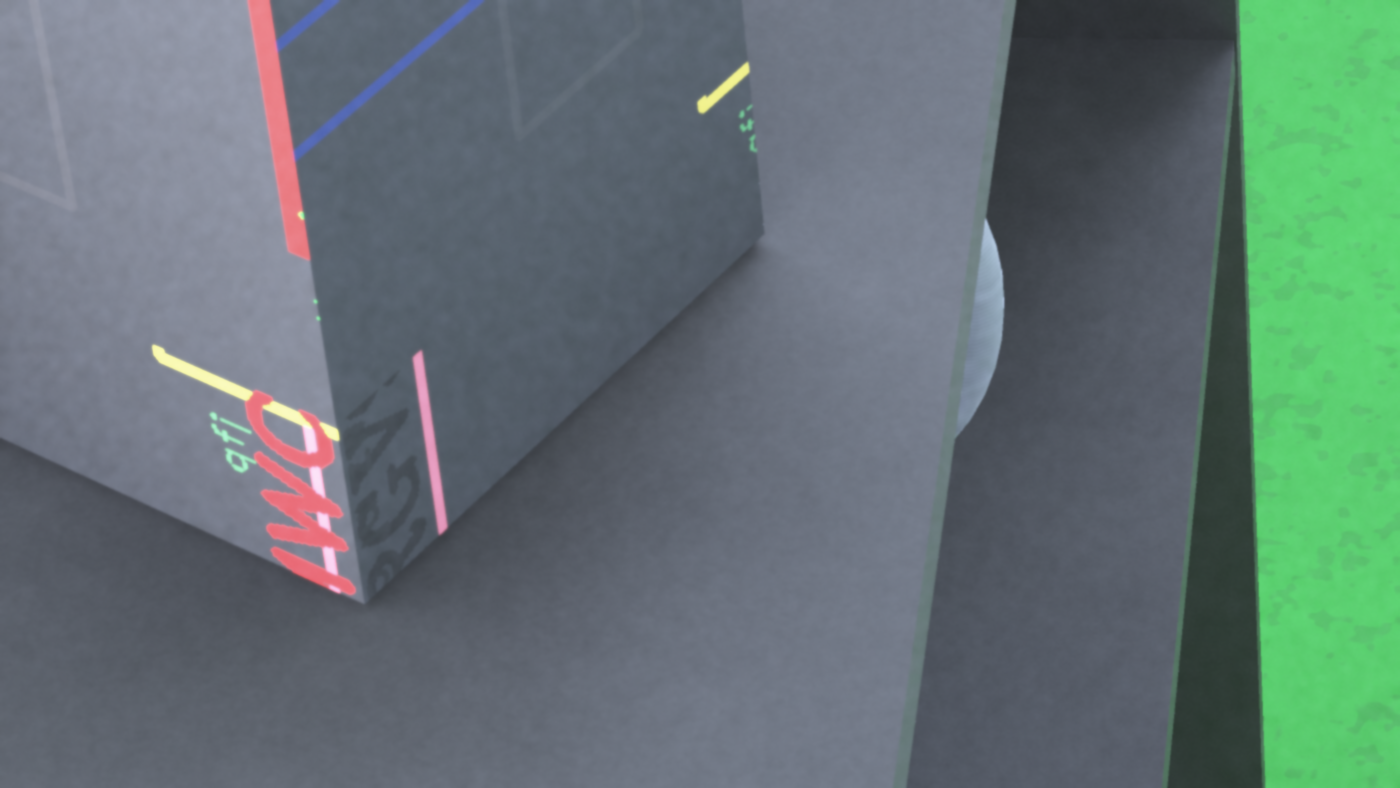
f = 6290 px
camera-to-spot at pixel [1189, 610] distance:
109 centimetres.
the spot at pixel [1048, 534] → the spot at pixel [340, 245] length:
38 centimetres.
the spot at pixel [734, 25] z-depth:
60 centimetres.
